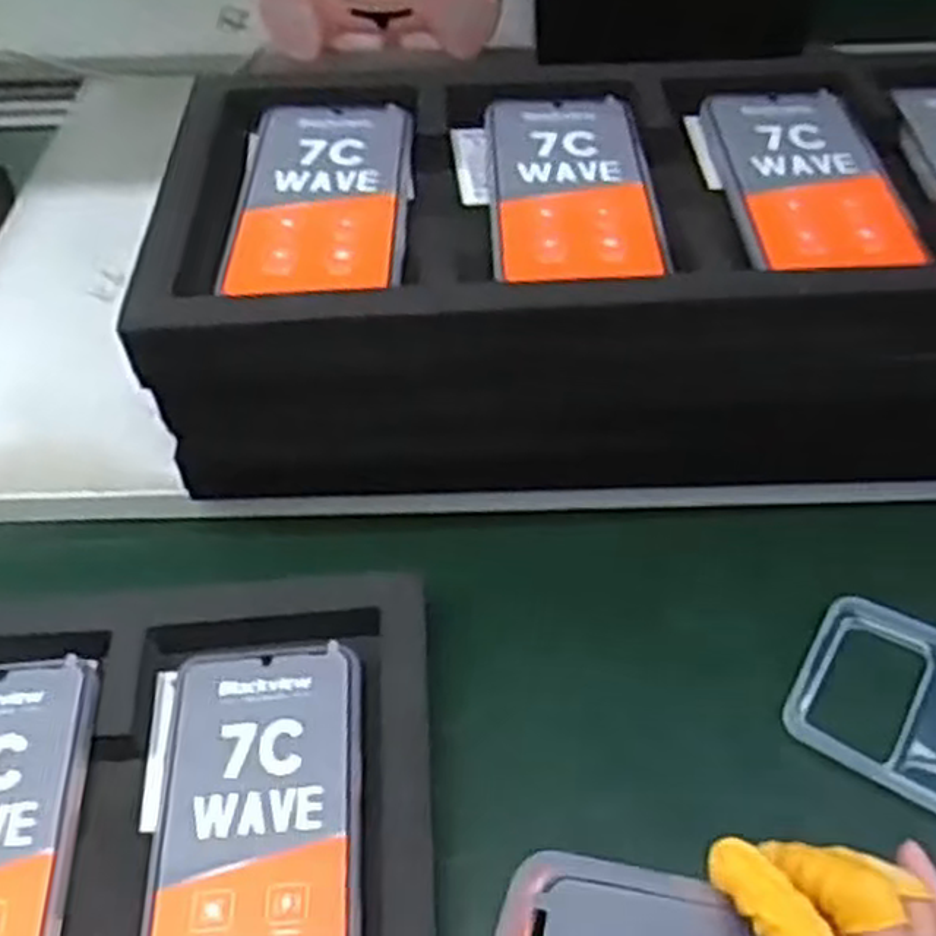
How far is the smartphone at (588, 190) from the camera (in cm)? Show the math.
Edges: (577, 100), (577, 280)
True span across the view: about 8.8 cm
Span in pixels = 280 - 100 = 180 px
Focal length: about 1020 px
Distance = focal length * true span / span in pixels = 1020 * 8.8 / 180 = 49.9 cm
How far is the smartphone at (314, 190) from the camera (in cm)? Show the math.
Edges: (238, 205), (407, 205)
True span across the view: about 8.2 cm
Span in pixels = 407 - 238 = 169 px
Distance = focal length * true span / span in pixels = 1020 * 8.2 / 169 = 49.5 cm
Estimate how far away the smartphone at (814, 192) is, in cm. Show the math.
Edges: (704, 101), (929, 260)
True span across the view: about 13.6 cm
Span in pixels = sqrt((929 - 704)^2 + (260 - 101)^2) = 276 px
Distance = focal length * true span / span in pixels = 1020 * 13.6 / 276 = 50.3 cm
